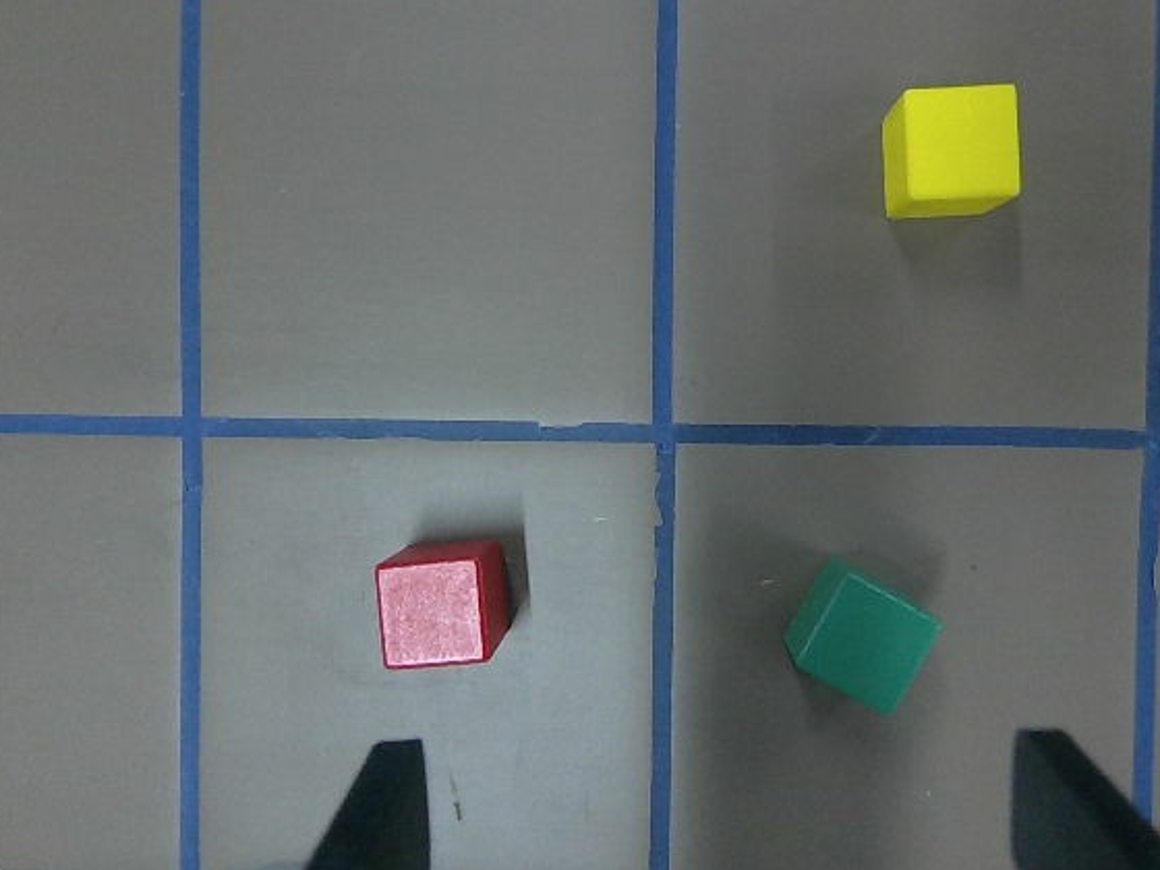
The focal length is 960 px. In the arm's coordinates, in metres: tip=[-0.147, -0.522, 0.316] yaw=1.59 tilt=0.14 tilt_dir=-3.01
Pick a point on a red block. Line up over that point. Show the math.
Red block: at (446, 603)
Going straight down, the gripper lands at: (679, 540)
Gap right in the picture ≈ -0.105 m
Gap up in the picture ≈ -0.020 m
Picture right, in the arm's axes = (cos(yaw), sin(yaw)) = (cos(1.59), sin(1.59)) = (-0.019, 1.000)
Picture up, in the arm's axes = (-sin(yaw), cos(yaw)) = (-1.000, -0.019)
Move = gap right · picture right + gap up · picture up = -0.105 · (-0.019, 1.000) + (-0.020) · (-1.000, -0.019) = (0.022, -0.105) m
New position = tip + move = (-0.147, -0.522) + (0.022, -0.105) = (-0.125, -0.627) m
Distance to move = √(0.022² + (-0.105)²) = 0.107 m
Lined up already (within 0.02 m)? 0.107 ≥ 0.02, so no
